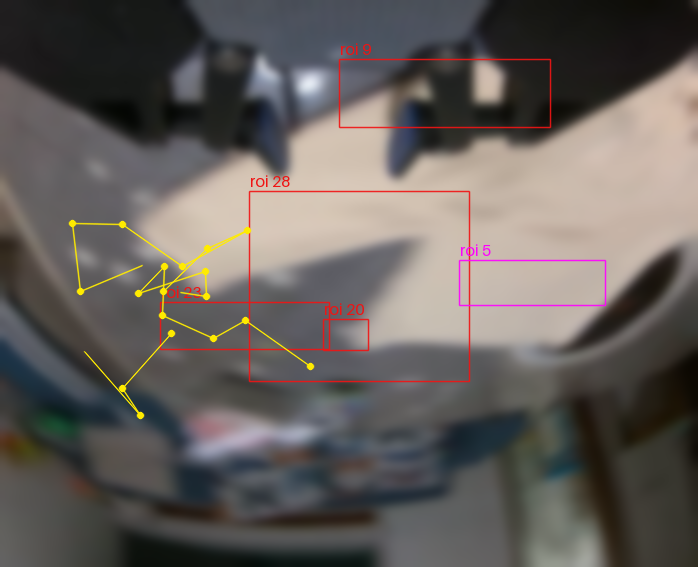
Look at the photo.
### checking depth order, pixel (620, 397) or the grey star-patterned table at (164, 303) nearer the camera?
The grey star-patterned table at (164, 303) is nearer.

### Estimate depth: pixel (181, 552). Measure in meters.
Looks like 2.12 m.

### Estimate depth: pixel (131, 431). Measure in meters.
Depth: 1.69 m.

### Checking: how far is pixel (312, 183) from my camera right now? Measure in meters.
It's 0.20 m away.

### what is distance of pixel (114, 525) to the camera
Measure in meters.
2.04 m from the camera.

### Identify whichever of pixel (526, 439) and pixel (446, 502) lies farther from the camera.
pixel (526, 439)

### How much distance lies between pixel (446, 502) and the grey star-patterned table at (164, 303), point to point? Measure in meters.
They're about 2.17 m apart.

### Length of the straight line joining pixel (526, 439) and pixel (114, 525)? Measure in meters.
I get 4.31 m.

